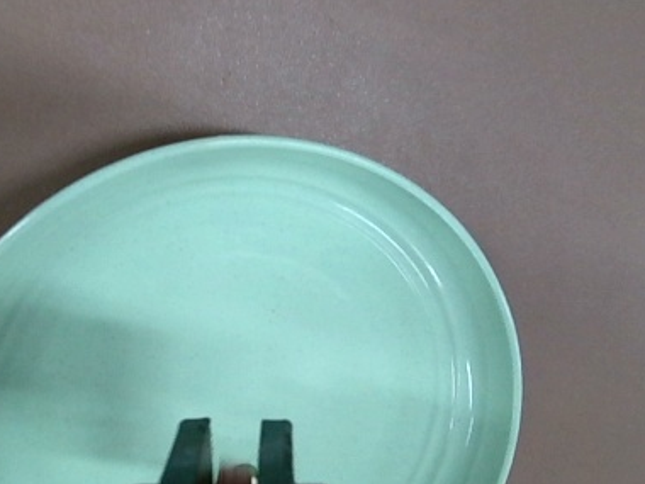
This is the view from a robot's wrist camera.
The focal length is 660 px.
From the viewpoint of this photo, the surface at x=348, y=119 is 22.2 cm away.
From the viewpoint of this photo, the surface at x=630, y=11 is 24.7 cm away.
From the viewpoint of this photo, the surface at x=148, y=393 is 21.6 cm away.
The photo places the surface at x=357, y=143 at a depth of 22.5 cm.
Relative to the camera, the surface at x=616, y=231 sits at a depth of 26.8 cm.
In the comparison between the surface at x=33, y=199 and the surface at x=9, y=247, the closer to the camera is the surface at x=9, y=247.
